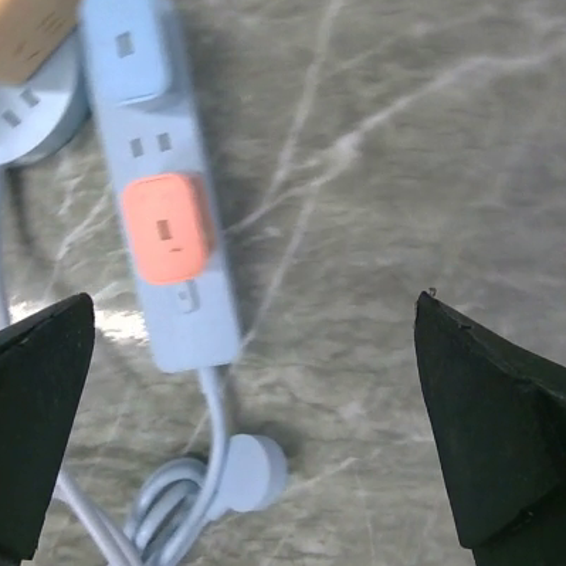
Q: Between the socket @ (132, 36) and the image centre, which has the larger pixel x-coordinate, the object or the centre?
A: the centre
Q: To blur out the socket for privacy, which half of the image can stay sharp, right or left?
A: right
